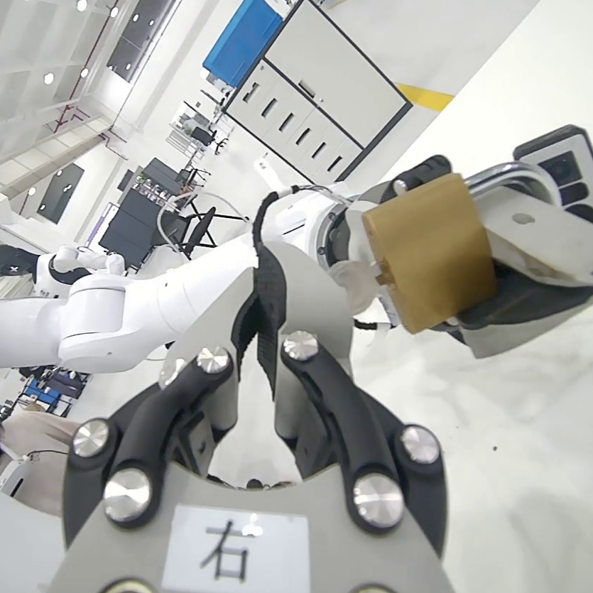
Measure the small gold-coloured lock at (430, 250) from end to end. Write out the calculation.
Physical size ≈ 4.4 cm
Edges: (404, 193), (458, 312)
Apparent size = sqrt((458 - 404)^2 + (312 - 193)^2) = 131 px
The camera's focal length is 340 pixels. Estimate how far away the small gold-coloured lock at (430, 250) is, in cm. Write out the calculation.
Distance = focal length * physical size / apparent size = 340 * 4.4 / 131 = 11.4 cm
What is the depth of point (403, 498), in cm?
6.1
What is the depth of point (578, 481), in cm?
18.8
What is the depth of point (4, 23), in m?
3.77
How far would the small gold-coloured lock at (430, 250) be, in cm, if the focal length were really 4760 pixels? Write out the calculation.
Distance = focal length * physical size / apparent size = 4760 * 4.4 / 131 = 159.9 cm
